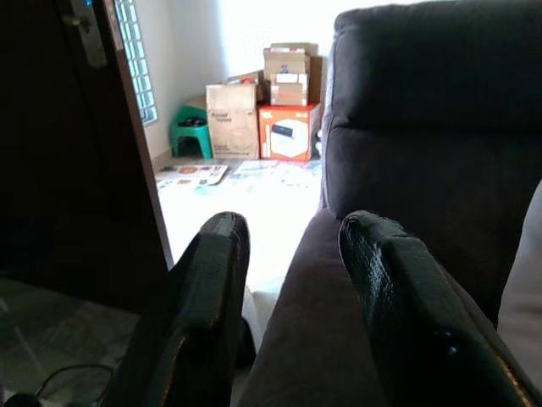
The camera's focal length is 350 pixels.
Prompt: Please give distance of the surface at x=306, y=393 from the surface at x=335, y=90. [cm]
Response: 55.5

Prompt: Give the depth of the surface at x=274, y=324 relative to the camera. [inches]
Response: 18.0

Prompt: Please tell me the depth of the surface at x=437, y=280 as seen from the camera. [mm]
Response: 63

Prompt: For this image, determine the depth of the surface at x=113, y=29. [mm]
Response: 775

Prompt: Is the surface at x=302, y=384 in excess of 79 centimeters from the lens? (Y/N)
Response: N

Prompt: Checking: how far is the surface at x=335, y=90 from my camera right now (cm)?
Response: 69.2

